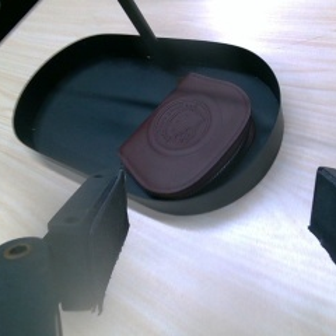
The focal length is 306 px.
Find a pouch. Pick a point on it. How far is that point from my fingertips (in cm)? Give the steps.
Where the fingertips would meet: pixel (217, 185), depth ≈ 11.2 cm
Pouch: pixel (191, 133), depth ≈ 23.2 cm
Forward = object depth − fingertip depth = 23.2 − 11.2 = 12.0 cm
Right of the fingertips ≈ -1.0 cm
Down from the fingertips ≈ -3.2 cm
Straight-line distance = √(forward² + right² + down²) = √(12.0² + (-1.0)² + (-3.2)²) = 12.5 cm
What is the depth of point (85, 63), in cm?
37.8
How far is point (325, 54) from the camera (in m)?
0.261
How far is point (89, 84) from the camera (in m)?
0.358
